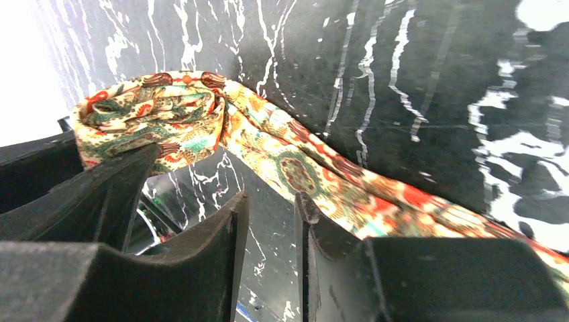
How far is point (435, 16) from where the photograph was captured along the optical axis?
10.4 centimetres

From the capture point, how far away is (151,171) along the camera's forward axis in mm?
178

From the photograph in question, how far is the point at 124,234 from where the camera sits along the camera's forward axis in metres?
0.165

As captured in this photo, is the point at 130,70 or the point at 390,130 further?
the point at 130,70

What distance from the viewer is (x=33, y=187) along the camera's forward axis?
14.5 cm

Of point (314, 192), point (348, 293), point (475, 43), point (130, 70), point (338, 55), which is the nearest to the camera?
point (348, 293)

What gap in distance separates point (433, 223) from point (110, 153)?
0.161 meters

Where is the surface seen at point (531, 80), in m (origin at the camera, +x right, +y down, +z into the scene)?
(0.081, -0.027, 0.095)

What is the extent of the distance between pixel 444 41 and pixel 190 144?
145 millimetres

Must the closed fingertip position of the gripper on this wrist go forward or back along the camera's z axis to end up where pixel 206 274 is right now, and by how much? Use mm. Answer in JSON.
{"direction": "back", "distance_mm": 72}

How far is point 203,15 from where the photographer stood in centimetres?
18.1

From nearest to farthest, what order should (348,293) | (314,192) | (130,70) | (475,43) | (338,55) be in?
1. (348,293)
2. (475,43)
3. (338,55)
4. (314,192)
5. (130,70)

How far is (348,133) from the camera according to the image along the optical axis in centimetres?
15.1

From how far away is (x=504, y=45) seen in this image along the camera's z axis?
0.312 ft

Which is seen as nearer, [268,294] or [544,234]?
[544,234]

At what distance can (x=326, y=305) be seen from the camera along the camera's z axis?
2.43 inches

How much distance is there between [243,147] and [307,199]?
0.262 ft

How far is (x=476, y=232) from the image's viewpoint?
12.2 centimetres

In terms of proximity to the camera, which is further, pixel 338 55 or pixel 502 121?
pixel 338 55

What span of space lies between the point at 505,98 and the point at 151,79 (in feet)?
0.557

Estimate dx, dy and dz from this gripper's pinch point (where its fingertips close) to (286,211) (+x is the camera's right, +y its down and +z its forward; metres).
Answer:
(0.009, 0.018, 0.068)

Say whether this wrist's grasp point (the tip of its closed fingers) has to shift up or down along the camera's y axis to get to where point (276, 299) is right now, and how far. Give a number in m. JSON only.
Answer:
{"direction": "down", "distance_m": 0.122}

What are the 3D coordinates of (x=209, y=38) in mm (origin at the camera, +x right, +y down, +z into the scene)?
(-49, -81, 186)

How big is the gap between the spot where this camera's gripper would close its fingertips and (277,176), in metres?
0.039

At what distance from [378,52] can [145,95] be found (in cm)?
12.4

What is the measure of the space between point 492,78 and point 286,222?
16.0cm

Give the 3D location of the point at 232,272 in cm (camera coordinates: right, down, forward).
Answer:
(-2.1, 4.3, 11.6)
